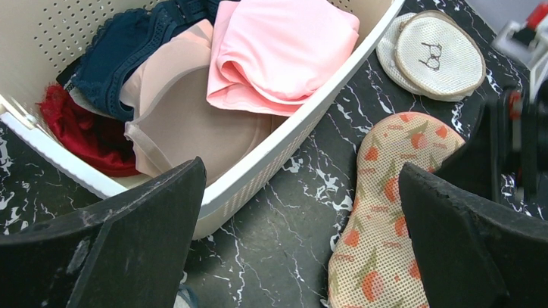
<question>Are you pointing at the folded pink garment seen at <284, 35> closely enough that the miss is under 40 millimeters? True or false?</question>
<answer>False</answer>
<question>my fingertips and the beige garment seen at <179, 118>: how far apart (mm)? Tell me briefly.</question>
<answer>Around 207 millimeters, I'd say.</answer>
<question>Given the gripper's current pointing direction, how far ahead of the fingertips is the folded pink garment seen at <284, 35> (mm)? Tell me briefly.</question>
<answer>219 millimeters more.</answer>
